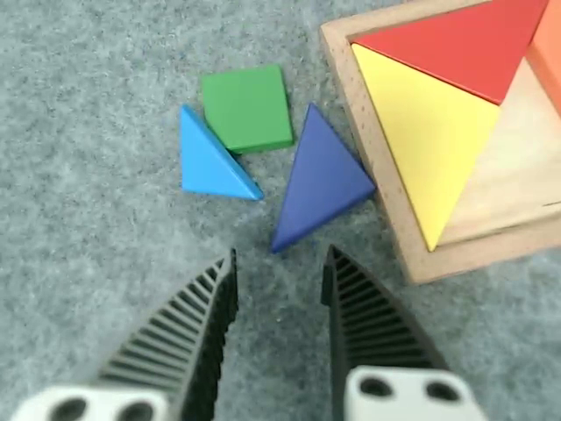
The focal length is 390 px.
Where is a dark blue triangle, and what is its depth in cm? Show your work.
Location: (328, 183)
Opposite edges: (290, 177), (366, 197)
Apparent size = √((366 − 290)² + (197 − 177)²) = 79 px
Actual size ≈ 3.1 cm
Depth = focal length × actual size ÷ apparent size = 390 × 3.1 ÷ 79 = 15.3 cm
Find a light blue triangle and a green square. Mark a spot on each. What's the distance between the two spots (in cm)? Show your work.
Light blue triangle: at (211, 171), depth ≈ 16.1 cm
Green square: at (246, 107), depth ≈ 17.0 cm
Offset across the image ≈ 3.2 cm
Depth offset = 17.0 − 16.1 = 0.9 cm
Total distance = √(offset across the image² + depth offset²) = √(3.2² + 0.9²) = 3.3 cm
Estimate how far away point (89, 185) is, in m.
0.18
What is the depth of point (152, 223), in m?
0.17
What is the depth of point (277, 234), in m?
0.15
